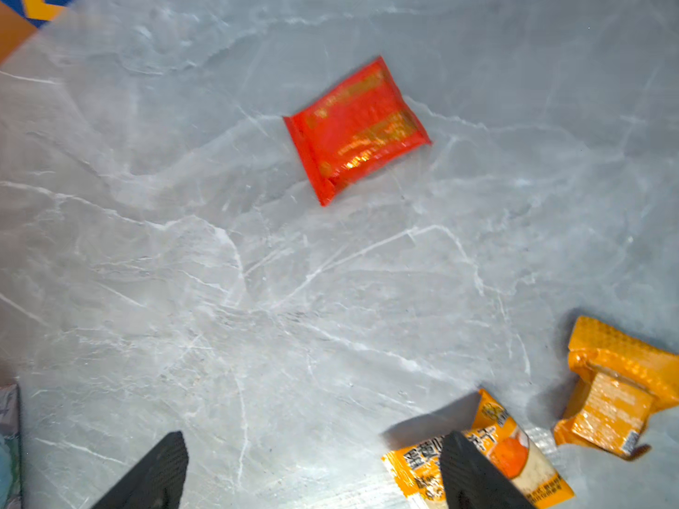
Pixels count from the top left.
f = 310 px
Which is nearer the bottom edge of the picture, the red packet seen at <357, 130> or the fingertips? The fingertips are nearer the bottom of the picture than the red packet seen at <357, 130>.
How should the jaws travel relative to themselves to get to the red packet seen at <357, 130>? 3.2 centimeters right, 7.1 centimeters up and 20.5 centimeters forward in the gripper frame.
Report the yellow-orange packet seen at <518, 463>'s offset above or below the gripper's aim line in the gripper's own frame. The TCP, moving up or down in the end effector's frame to center on the yellow-orange packet seen at <518, 463>, needs to go 10.8 centimeters down.
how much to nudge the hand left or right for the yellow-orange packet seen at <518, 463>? About 13.3 centimeters right, I think.
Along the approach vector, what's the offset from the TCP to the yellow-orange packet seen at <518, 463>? Approximately 6.9 centimeters.
